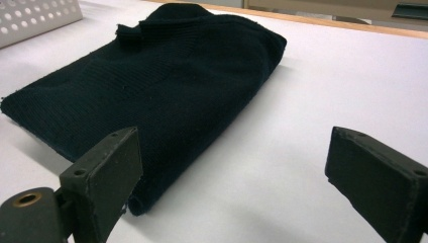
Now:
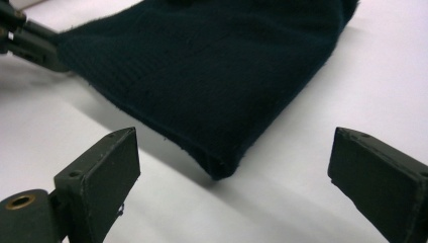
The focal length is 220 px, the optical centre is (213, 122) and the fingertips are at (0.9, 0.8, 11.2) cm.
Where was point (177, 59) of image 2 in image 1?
[109, 102]
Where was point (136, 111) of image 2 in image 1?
[65, 154]
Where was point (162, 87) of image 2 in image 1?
[86, 131]
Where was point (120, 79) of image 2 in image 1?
[51, 126]
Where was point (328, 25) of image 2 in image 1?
[251, 69]
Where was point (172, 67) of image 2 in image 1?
[102, 111]
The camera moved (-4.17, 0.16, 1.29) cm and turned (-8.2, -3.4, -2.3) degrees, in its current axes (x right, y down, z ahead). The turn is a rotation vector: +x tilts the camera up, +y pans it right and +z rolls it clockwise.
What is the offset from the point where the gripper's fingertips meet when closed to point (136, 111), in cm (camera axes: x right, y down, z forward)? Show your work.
Same point in image 1: (65, 154)
Lens distortion: small
Without the rotation = (65, 154) rotated by (8.2, 3.4, 2.3) degrees = (84, 116)
Parallax in x = 84 - 136 = -52 px
Pixels from centre = 84 - 213 = -129 px
Depth = (focal length * move right - pixels from centre * move ahead) / parallax = (220 * (-4.17) - (-129) * 1.29) / (-52) = (-917.4 - (-166.41)) / (-52) = -750.99 / (-52) = 14.4 cm
Right of the camera = (x - centre x) * depth / focal length = (136 - 213) * 14.4 / 220 = -5.0 cm
Down from the camera = (y - centre y) * depth / focal length = (111 - 122) * 14.4 / 220 = -0.7 cm
Offset = (right, down, depth) - fingertips = (-5.0, -0.7, 14.4) - (0.9, 0.8, 11.2) = (-5.9, -1.5, 3.2) cm
Between the fingers? no
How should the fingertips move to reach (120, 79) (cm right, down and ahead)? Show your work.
Same point in image 1: (51, 126)
Lens distortion: small
Without the rotation = (51, 126) rotated by (8.2, 3.4, 2.3) degrees = (69, 89)
Parallax in x = 69 - 120 = -51 px
Pixels from centre = 69 - 213 = -144 px
Depth = (focal length * move right - pixels from centre * move ahead) / parallax = (220 * (-4.17) - (-144) * 1.29) / (-51) = (-917.4 - (-185.76)) / (-51) = -731.64 / (-51) = 14.3 cm
Right of the camera = (x - centre x) * depth / focal length = (120 - 213) * 14.3 / 220 = -6.0 cm
Down from the camera = (y - centre y) * depth / focal length = (79 - 122) * 14.3 / 220 = -2.8 cm
Offset = (right, down, depth) - fingertips = (-6.0, -2.8, 14.3) - (0.9, 0.8, 11.2) = (-6.9, -3.6, 3.1) cm
Between the fingers? no
